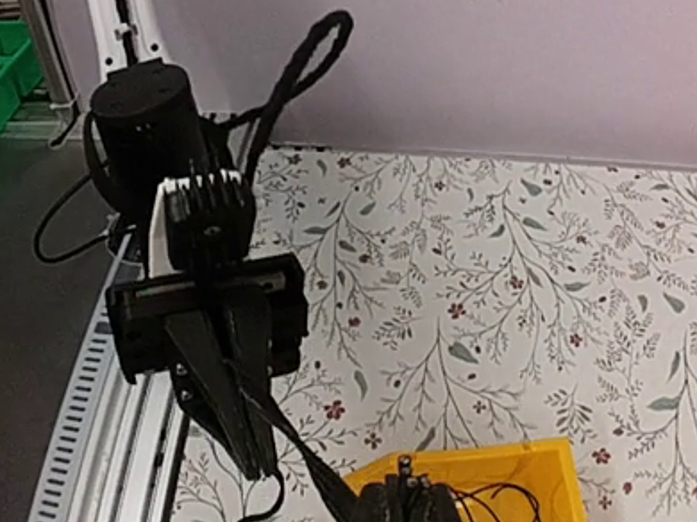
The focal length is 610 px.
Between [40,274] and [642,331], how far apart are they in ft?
2.209

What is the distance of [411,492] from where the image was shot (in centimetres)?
9.4

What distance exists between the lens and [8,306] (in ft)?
2.051

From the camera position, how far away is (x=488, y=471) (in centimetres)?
47.2

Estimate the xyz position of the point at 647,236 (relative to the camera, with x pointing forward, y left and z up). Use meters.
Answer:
(0.668, -0.357, 0.023)

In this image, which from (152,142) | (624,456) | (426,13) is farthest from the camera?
(426,13)

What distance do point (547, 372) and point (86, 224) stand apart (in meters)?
0.550

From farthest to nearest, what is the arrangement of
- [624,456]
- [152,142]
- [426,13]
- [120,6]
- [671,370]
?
[426,13] → [671,370] → [624,456] → [120,6] → [152,142]

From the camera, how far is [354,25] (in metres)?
0.697

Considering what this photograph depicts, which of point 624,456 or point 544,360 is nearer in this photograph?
point 624,456

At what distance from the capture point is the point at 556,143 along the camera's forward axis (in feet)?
2.636

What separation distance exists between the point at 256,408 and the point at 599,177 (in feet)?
2.028

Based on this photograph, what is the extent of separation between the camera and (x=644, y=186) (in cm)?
72.2

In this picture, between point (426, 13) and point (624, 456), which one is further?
point (426, 13)

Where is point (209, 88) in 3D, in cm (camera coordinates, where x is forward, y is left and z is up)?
(79.2, 19.1, 23.0)

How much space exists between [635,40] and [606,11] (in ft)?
0.190

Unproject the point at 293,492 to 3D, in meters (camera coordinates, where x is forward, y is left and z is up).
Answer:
(0.506, 0.049, -0.201)

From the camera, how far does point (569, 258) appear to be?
654 mm

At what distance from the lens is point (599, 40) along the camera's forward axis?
66.7 cm

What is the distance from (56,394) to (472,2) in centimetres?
62.6

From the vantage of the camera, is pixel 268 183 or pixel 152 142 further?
pixel 268 183

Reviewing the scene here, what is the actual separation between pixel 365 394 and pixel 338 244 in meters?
0.186

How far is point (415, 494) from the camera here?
0.311 feet
